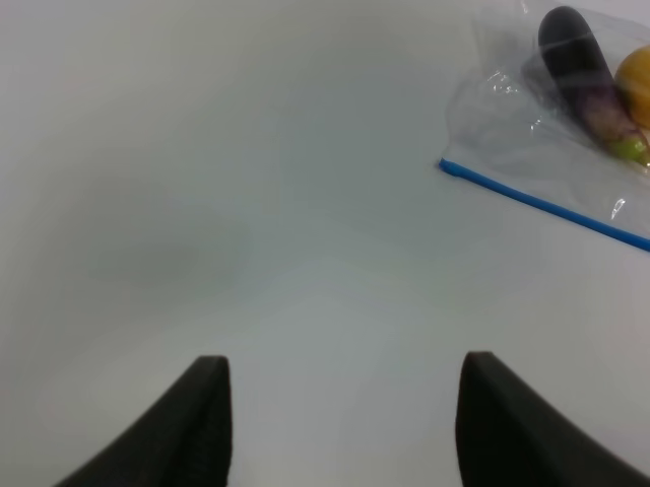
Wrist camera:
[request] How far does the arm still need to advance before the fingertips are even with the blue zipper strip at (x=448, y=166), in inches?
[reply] 13.9 in
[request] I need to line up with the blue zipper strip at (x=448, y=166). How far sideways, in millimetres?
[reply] right by 88 mm
